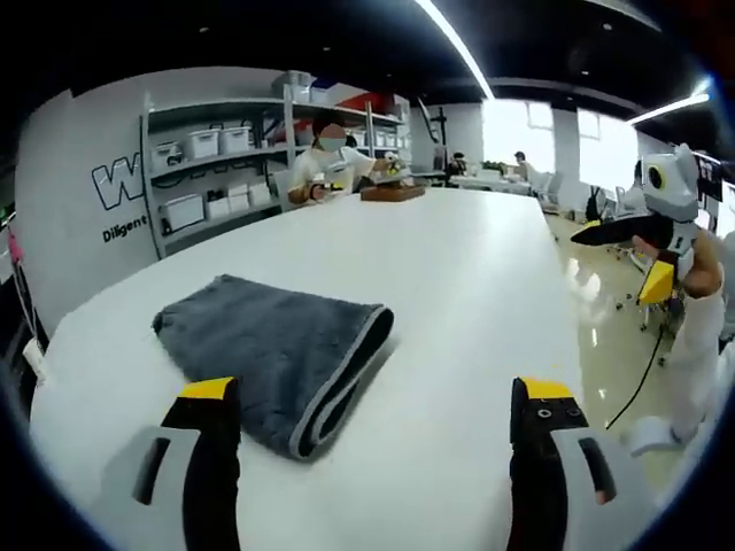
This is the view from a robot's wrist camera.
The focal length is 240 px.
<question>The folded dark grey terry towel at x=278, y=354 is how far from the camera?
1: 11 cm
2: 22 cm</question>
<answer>2</answer>
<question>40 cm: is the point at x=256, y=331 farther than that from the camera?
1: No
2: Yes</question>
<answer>1</answer>
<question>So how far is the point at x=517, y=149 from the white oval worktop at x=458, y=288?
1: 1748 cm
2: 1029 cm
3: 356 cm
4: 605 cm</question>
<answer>4</answer>
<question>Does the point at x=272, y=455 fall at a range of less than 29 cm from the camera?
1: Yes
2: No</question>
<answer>1</answer>
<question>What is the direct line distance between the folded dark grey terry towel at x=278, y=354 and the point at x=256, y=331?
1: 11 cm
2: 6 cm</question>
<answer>2</answer>
